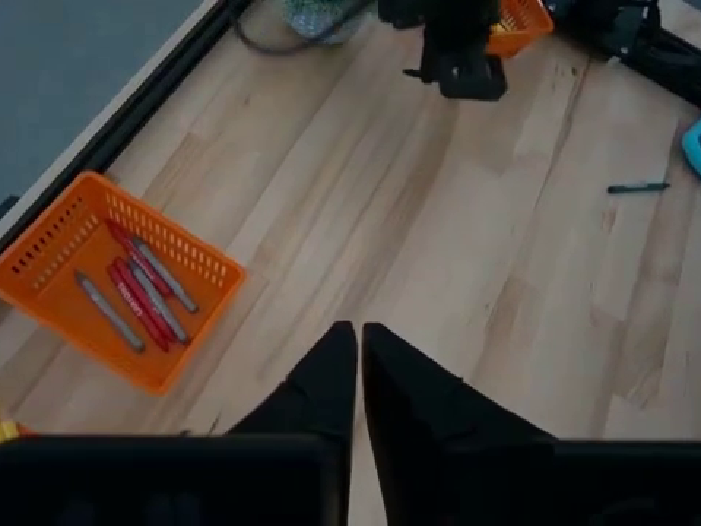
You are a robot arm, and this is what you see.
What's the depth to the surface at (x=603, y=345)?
49.5cm

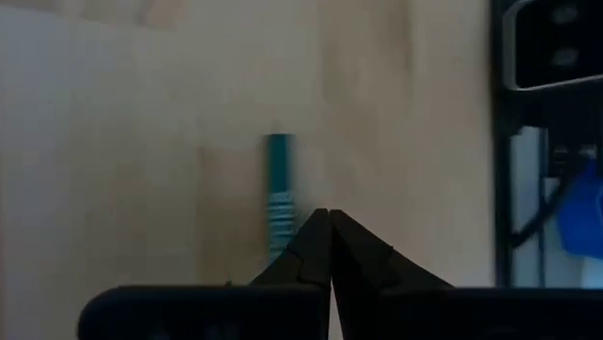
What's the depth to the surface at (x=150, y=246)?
9.5cm

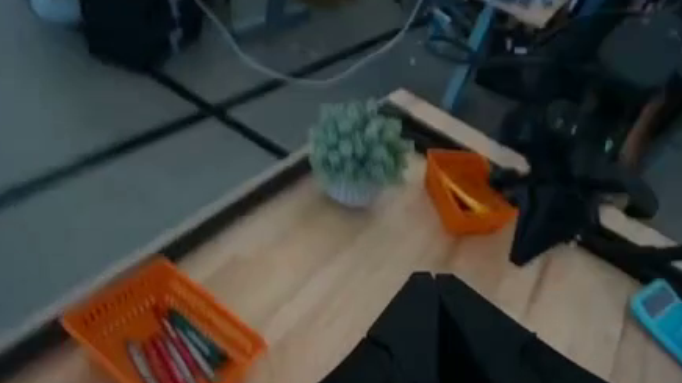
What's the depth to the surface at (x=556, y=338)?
66.8cm

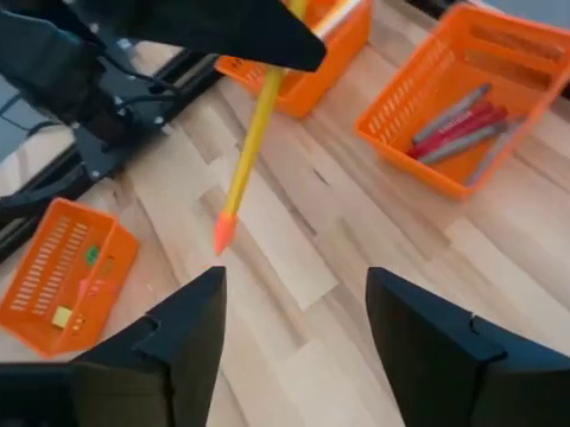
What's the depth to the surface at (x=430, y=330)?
7.5cm

